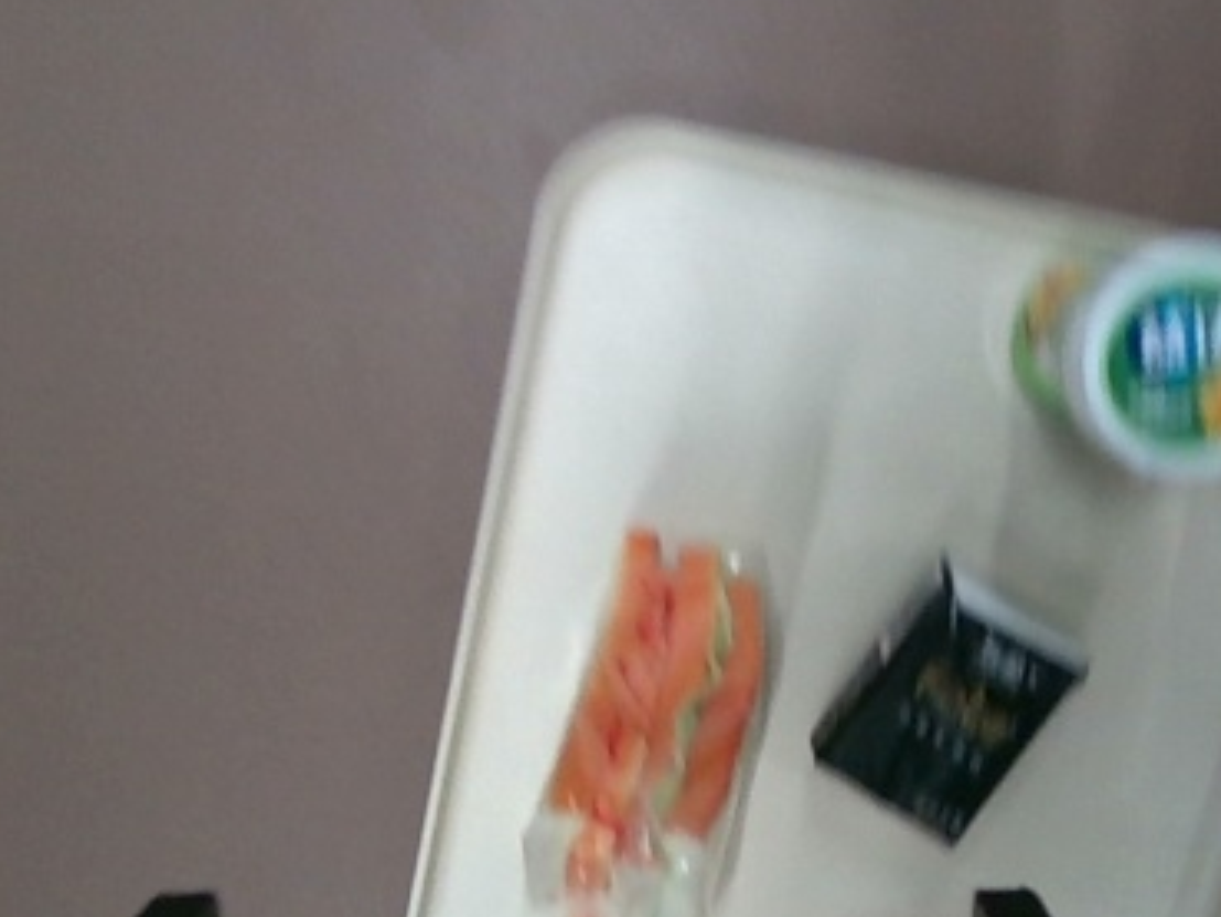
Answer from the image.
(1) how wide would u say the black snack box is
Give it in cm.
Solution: 5.3
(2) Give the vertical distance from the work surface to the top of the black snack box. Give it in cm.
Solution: 3.0
